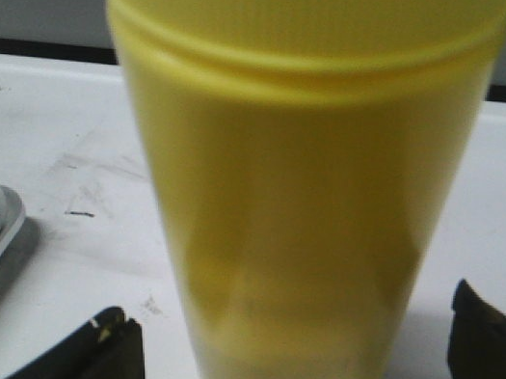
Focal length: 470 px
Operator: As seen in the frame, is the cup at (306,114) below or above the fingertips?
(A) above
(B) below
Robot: A
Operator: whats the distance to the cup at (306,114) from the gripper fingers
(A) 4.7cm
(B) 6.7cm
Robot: B
